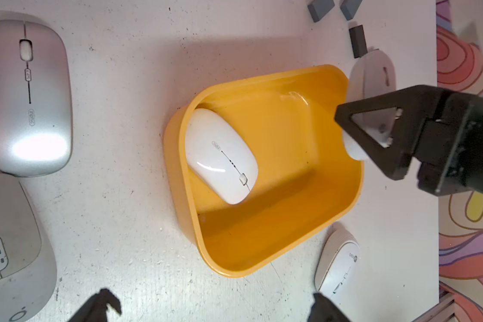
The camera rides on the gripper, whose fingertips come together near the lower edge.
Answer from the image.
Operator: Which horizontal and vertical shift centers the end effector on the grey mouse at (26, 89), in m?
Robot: 0.133 left and 0.029 up
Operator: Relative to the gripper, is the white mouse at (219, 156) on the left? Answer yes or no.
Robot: no
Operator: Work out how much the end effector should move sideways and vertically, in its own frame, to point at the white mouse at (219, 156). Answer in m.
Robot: 0.012 right and 0.048 down
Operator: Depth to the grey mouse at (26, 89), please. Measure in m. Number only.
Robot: 0.212
